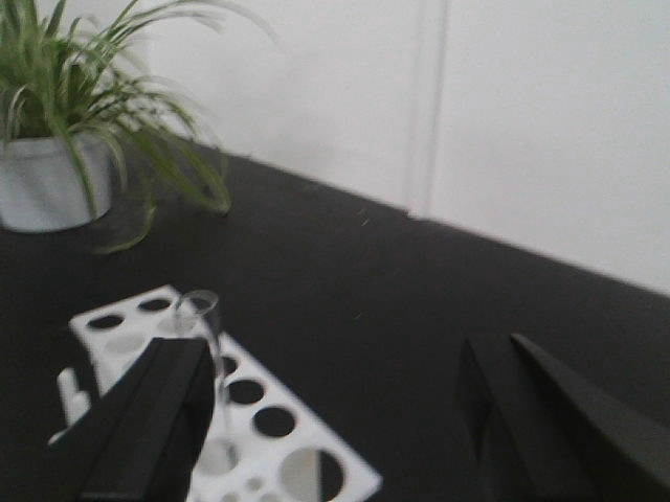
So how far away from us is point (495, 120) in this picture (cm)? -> 64.8 cm
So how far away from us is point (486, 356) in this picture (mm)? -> 104 mm
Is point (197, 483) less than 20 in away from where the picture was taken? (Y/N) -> Y
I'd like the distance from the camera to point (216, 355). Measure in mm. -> 237 mm
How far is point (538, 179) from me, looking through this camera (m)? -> 0.633 m
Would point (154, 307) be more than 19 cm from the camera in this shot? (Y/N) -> Y
